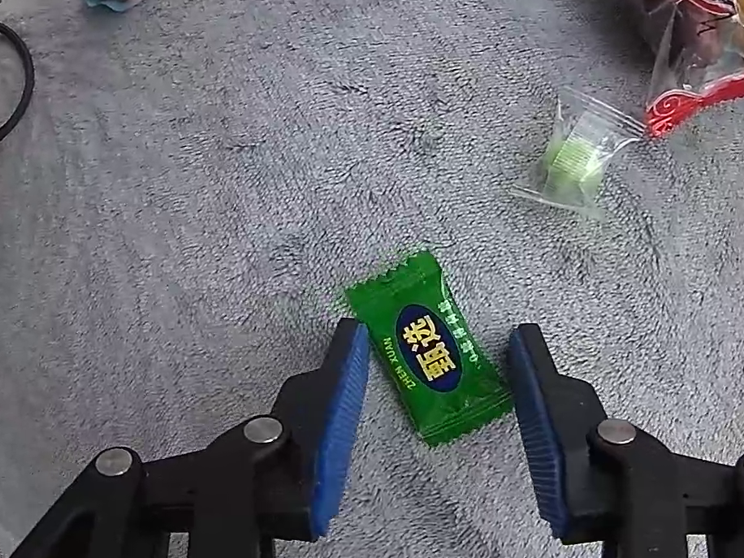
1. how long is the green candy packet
Approximately 0.047 metres.
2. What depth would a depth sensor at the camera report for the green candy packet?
Approximately 0.120 metres.
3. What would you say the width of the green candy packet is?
Approximately 0.022 metres.
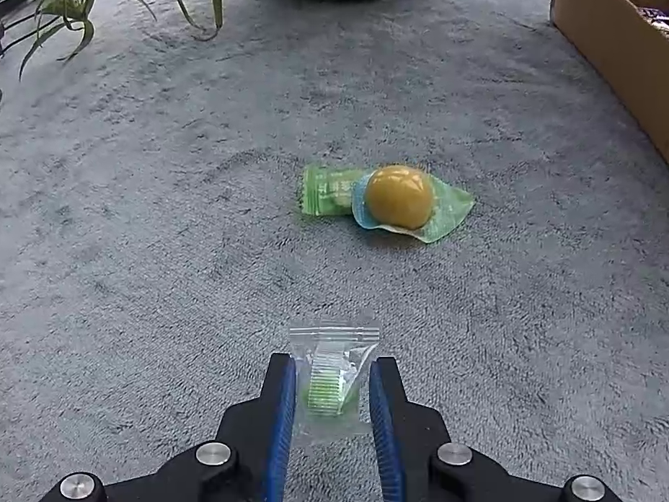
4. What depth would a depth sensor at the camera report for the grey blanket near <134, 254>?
Approximately 0.198 metres.
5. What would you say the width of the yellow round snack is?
Approximately 0.028 metres.
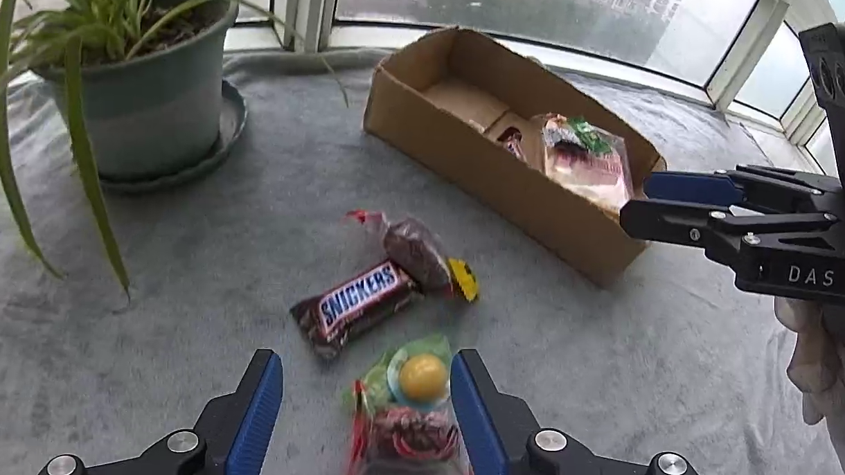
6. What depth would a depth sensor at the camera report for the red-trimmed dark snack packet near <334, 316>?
Approximately 0.239 metres.
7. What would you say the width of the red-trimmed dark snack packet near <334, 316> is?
Approximately 0.031 metres.
